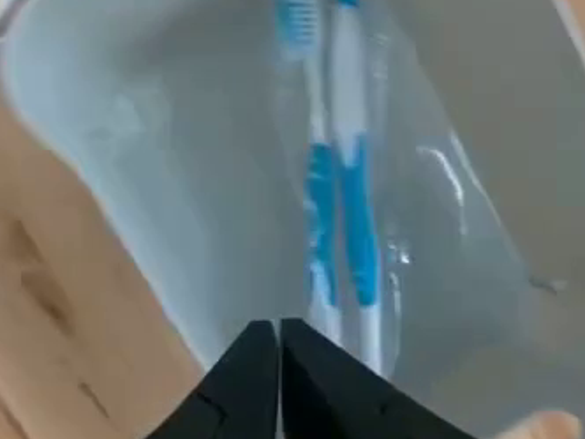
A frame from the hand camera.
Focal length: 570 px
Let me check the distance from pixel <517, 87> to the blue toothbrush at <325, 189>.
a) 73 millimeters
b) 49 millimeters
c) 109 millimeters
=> a) 73 millimeters
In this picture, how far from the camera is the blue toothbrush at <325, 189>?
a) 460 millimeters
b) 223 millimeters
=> b) 223 millimeters
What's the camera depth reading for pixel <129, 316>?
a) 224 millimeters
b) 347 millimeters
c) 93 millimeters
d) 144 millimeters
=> a) 224 millimeters
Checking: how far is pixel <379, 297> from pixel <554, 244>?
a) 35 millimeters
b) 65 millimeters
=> b) 65 millimeters
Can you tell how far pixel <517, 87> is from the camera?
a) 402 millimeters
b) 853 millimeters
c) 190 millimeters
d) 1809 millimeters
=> c) 190 millimeters
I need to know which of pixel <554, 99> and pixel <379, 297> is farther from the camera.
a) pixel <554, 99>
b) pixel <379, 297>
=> b) pixel <379, 297>
